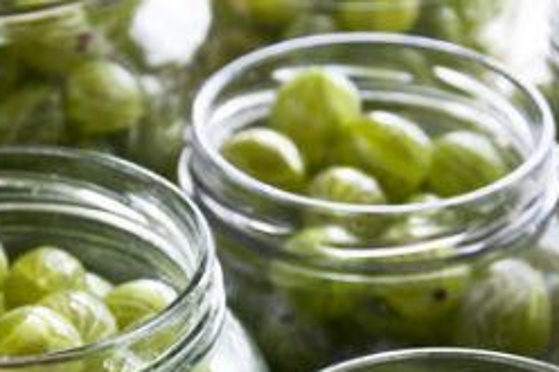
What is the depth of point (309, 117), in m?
0.67
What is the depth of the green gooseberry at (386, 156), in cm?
66.1
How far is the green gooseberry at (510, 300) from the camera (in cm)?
65.0
